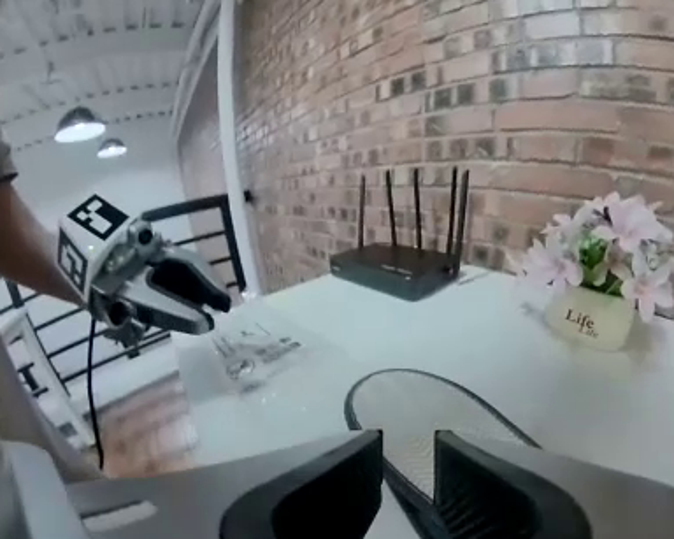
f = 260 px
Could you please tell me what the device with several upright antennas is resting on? A white table.
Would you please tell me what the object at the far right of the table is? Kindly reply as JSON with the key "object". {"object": "pot of pink flowers"}
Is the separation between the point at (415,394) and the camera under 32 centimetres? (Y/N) Y.
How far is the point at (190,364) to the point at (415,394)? roughly 31.1 centimetres
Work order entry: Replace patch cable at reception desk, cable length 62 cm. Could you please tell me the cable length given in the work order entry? The cable length given in the work order is 62 cm.
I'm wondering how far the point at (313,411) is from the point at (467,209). Roughly 53.3 centimetres.
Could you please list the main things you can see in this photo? I can see a white table with a black router, a pot of flowers, a clear plastic bag and a dark-rimmed oval object, along with robot grippers, a brick wall, a black railing and hanging lamps.
